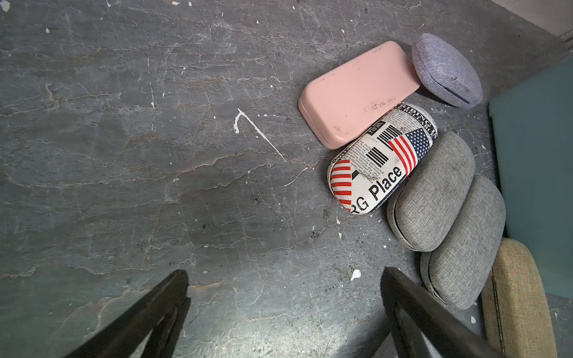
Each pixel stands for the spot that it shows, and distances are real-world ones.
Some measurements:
How far does the spot at 130,60 sit from the spot at 464,301? Tell me briefly. -> Straight line: 38.3 cm.
How far does the spot at 189,38 sit from the spot at 55,252? Tell me briefly. -> Straight line: 20.4 cm.
How far does the spot at 78,107 sit from the spot at 357,337? Tell me briefly. -> Straight line: 30.9 cm.
